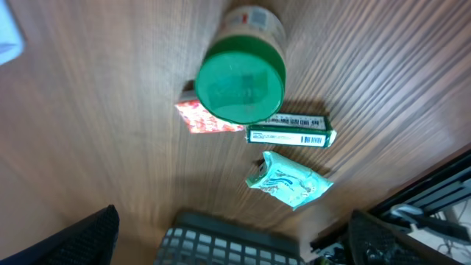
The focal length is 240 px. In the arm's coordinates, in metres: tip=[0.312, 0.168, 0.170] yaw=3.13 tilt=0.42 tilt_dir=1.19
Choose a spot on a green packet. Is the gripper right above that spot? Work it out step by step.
Green packet: at (288, 180)
Going straight down, the gripper lands at: (258, 74)
Offset right in the image ≈ 0.056 m
Offset up in the image ≈ -0.214 m
Image right, in the arm's axes = (cos(yaw), sin(yaw)) = (cos(3.13), sin(3.13)) = (-1.000, 0.012)
Image up, in the arm's axes = (-sin(yaw), cos(yaw)) = (-0.012, -1.000)
Move = offset right * image right + offset up * image up = 0.056 * (-1.000, 0.012) + (-0.214) * (-0.012, -1.000) = (-0.053, 0.215) m
Target = tip + move = (0.312, 0.168) + (-0.053, 0.215) = (0.259, 0.383) m
Distance to move = sqrt((-0.053)^2 + 0.215^2) = 0.221 m
Lined up (within 0.02 m)? 0.221 >= 0.02, so no
